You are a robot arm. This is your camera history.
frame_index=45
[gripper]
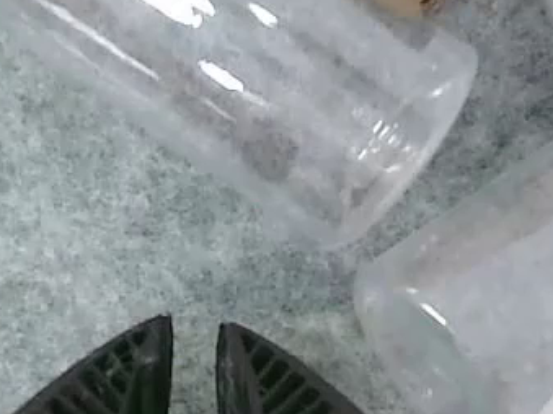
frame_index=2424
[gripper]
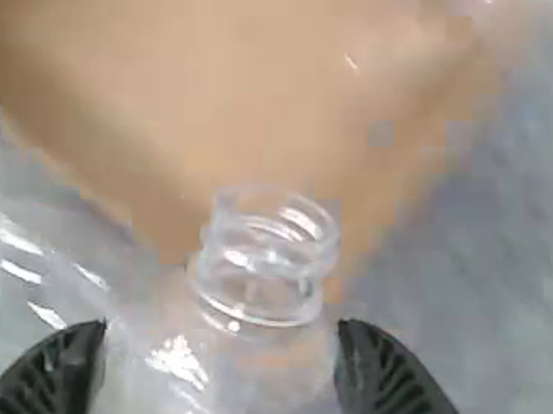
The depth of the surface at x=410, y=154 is 30.3 cm.
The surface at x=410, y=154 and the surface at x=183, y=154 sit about 9.2 cm from each other.
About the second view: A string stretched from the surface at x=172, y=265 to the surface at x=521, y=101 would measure 16.0 cm.
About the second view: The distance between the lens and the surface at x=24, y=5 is 27.5 cm.
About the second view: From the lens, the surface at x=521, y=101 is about 31.3 cm away.
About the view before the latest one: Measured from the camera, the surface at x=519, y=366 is 14.9 cm away.
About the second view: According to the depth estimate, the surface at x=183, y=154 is 28.7 cm from the camera.
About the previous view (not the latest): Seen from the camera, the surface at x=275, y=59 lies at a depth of 14.6 cm.
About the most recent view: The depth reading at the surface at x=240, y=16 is 29.6 cm.
